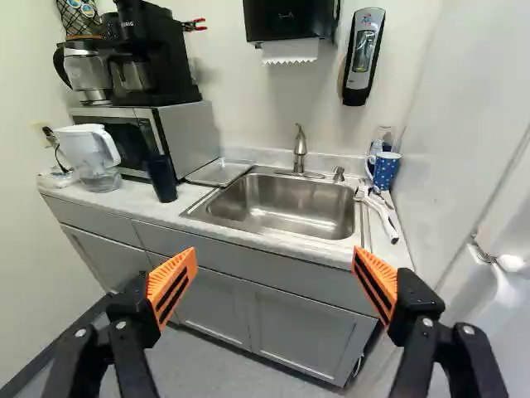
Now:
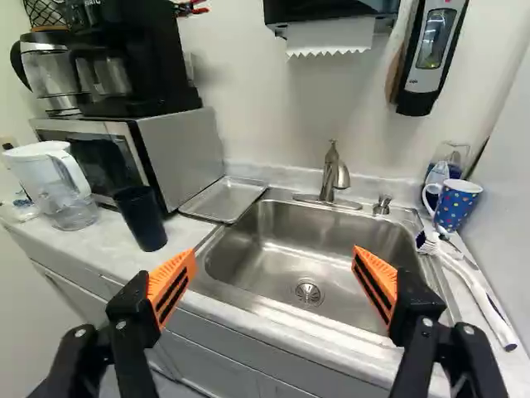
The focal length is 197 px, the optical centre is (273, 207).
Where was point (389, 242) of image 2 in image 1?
[343, 201]
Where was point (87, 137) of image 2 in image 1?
[116, 121]
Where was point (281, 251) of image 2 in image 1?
[265, 214]
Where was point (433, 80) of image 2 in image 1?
[364, 80]
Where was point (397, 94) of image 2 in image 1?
[342, 90]
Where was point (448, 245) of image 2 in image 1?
[377, 196]
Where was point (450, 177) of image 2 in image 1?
[383, 150]
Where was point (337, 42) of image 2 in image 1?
[295, 54]
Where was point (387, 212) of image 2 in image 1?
[342, 180]
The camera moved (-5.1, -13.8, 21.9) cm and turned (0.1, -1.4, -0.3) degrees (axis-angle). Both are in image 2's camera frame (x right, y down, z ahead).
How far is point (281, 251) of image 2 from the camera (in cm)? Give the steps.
Match in image 1: (265, 214)
Lens distortion: small
With the camera's turn undone = (265, 214) rotated by (-0.1, 1.4, 0.3) degrees = (270, 214)
Disparity in y = 214 - 251 = -37 px
Pixels from centre = 214 - 207 = 7 px
Depth = (focal length · move down - pixels from centre · move ahead) / disparity = (197 · (-13.8) - 7 · 21.9) / (-37) = (-2718.6 - 153.3) / (-37) = -2871.9 / (-37) = 77.6 cm
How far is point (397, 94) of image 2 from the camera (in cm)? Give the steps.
Match in image 1: (342, 90)
Lens distortion: small
With the camera's turn undone = (342, 90) rotated by (-0.1, 1.4, 0.3) degrees = (348, 90)
Disparity in x = 348 - 397 = -49 px
Pixels from centre = 348 - 273 = 75 px
Depth = (focal length · move right - pixels from centre · move ahead) / disparity = (197 · (-5.1) - 75 · 21.9) / (-49) = (-1004.7 - 1642.5) / (-49) = -2647.2 / (-49) = 54.0 cm
